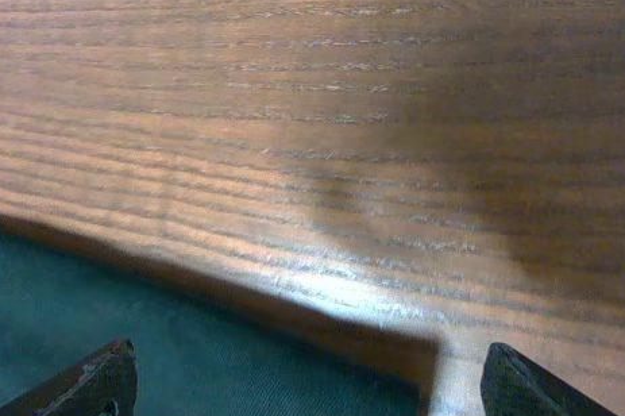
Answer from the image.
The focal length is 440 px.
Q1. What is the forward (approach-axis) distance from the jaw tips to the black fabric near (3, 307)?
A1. 3.3 inches.

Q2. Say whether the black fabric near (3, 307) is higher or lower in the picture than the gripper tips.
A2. Higher.

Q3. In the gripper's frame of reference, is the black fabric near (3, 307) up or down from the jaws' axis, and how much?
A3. 1.7 inches down.

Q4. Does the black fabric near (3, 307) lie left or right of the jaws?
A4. Left.

